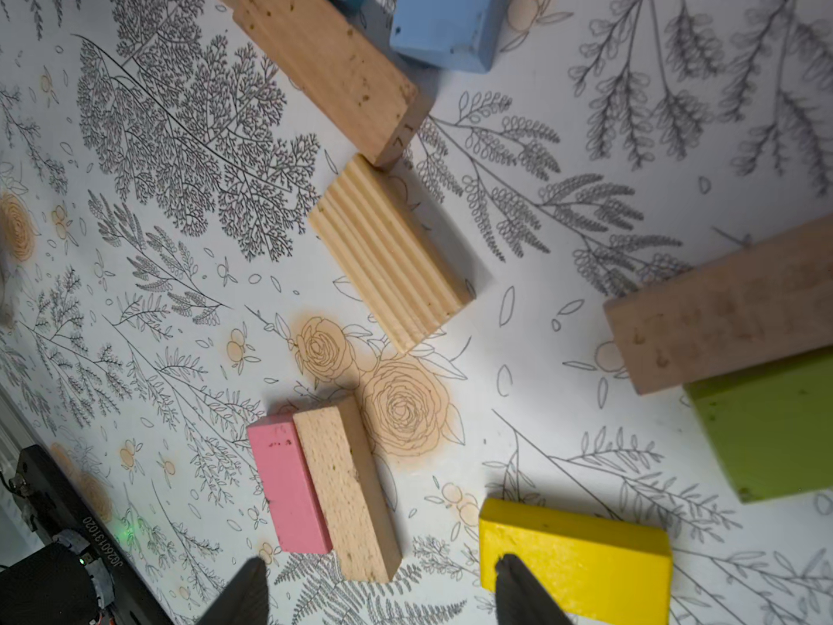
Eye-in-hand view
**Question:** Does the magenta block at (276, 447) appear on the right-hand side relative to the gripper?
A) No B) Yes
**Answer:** A

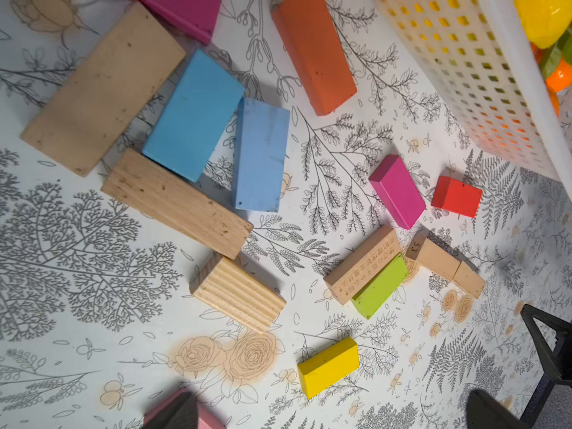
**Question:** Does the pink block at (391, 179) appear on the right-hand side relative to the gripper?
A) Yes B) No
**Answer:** A

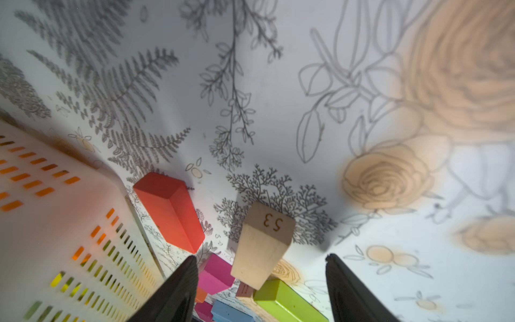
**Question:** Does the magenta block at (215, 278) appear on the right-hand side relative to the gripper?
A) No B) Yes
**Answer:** A

